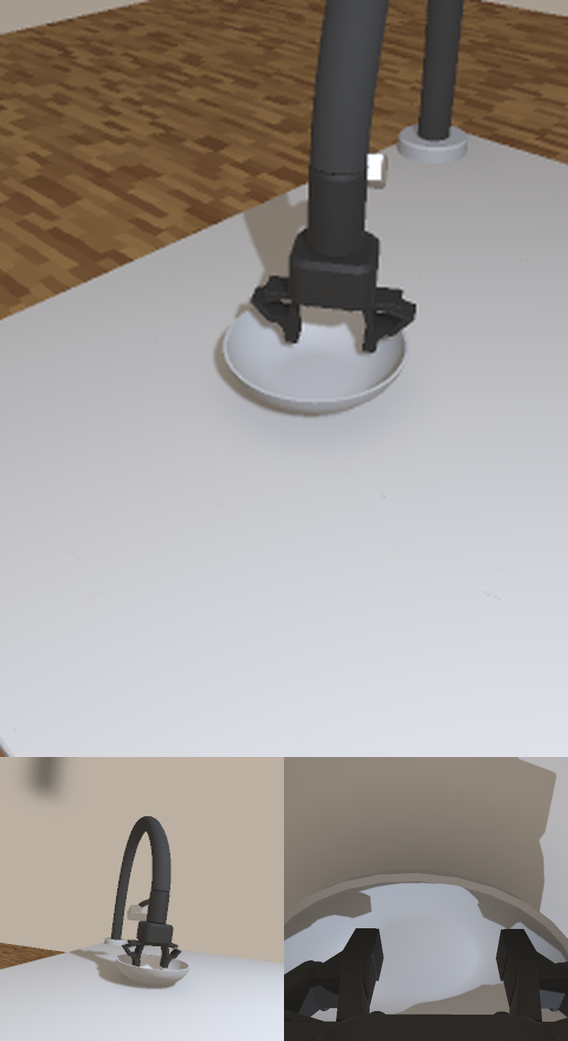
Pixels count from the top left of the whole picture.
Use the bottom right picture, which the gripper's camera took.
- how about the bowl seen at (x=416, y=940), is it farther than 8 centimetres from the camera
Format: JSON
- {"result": true}
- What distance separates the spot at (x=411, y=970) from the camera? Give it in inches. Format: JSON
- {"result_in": 6.6}
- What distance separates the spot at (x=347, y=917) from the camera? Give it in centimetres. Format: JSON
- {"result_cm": 14.1}
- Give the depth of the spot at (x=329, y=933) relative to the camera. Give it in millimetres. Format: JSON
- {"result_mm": 143}
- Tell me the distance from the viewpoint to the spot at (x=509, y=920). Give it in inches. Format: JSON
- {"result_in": 5.1}
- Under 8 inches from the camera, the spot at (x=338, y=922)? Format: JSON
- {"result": true}
